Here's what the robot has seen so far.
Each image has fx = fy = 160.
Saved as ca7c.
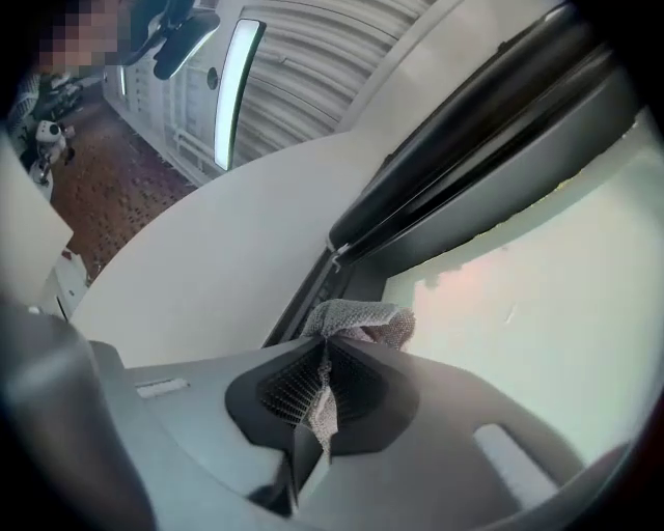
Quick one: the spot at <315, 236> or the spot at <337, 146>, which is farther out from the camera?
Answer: the spot at <337, 146>
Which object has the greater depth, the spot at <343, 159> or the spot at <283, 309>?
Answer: the spot at <343, 159>
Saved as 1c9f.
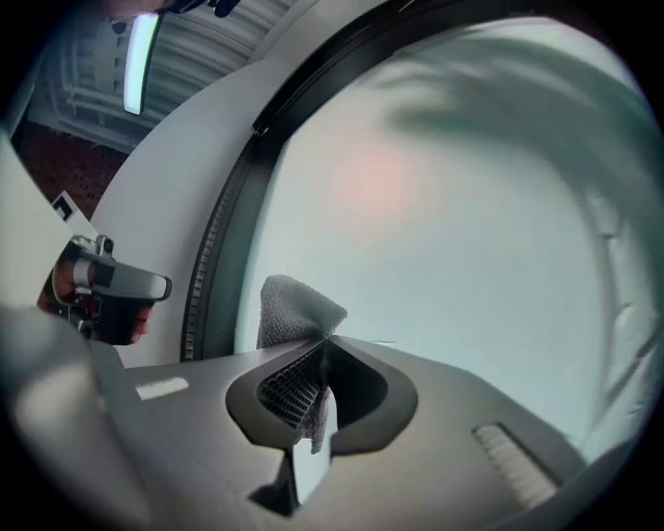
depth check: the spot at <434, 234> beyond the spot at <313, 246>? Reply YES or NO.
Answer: NO
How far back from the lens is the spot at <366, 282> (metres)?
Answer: 0.107 meters
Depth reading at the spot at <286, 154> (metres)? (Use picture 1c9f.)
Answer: 0.338 meters
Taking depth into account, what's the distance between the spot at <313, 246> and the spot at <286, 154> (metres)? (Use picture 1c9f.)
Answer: 0.327 meters
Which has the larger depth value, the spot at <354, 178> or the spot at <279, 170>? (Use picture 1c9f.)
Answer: the spot at <279, 170>
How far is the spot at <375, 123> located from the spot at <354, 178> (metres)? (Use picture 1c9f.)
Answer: 0.087 meters
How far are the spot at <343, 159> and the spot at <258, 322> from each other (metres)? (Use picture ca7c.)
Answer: 0.634 meters
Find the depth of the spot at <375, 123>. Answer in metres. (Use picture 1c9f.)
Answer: 0.146 meters
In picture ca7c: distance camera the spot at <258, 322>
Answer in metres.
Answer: 0.205 meters
